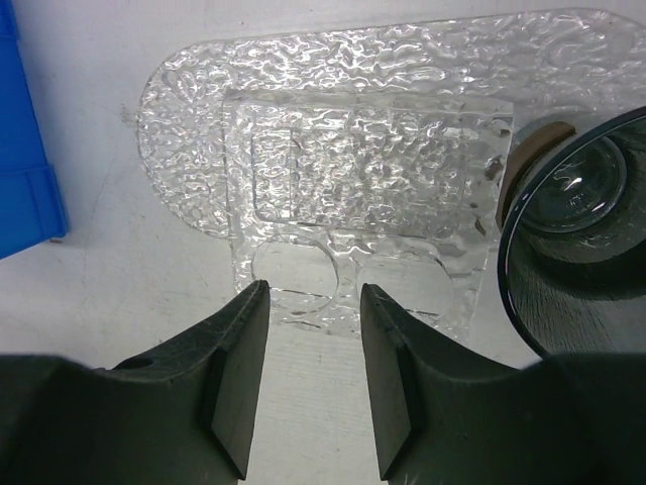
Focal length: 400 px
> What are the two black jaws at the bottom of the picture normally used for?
They are used to grasp and hold objects.
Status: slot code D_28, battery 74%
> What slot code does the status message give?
The slot code is D_28.
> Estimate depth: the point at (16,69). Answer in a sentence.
The estimated depth of the point at (16,69) from the camera is 25.2 cm.
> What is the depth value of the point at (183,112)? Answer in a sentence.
The point at (183,112) has a depth from the camera of 24.1 cm.
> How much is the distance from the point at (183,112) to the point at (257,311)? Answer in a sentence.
The distance from the point at (183,112) to the point at (257,311) is 16.9 cm.
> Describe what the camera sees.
Two dark gripper fingers point at clear textured plastic pieces on a pale surface, with a blue object at the left and a dark see-through container at the right.
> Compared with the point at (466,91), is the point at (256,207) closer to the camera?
Nope
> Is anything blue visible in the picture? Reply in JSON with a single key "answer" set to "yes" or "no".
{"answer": "yes"}
